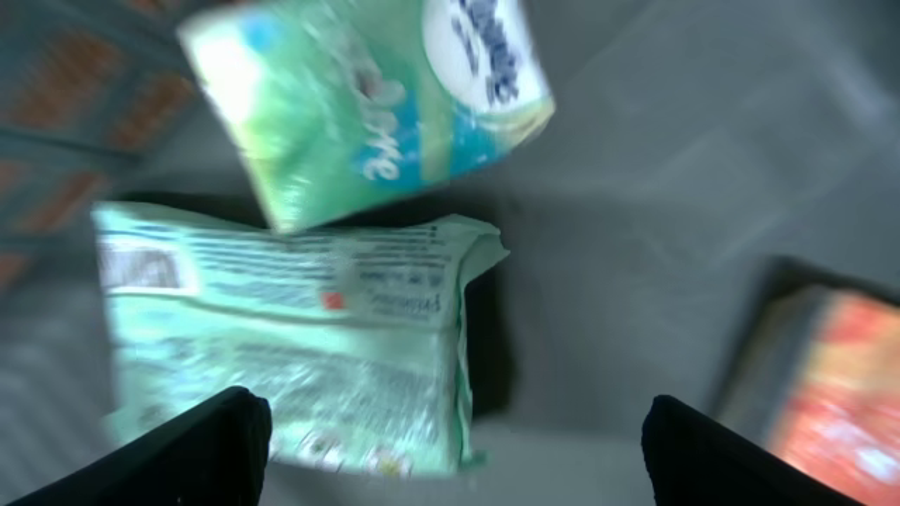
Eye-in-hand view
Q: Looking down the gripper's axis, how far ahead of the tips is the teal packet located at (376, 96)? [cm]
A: approx. 4.0 centimetres
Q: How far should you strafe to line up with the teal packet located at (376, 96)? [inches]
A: left by 0.7 inches
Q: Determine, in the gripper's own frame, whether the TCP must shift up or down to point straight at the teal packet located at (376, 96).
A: up
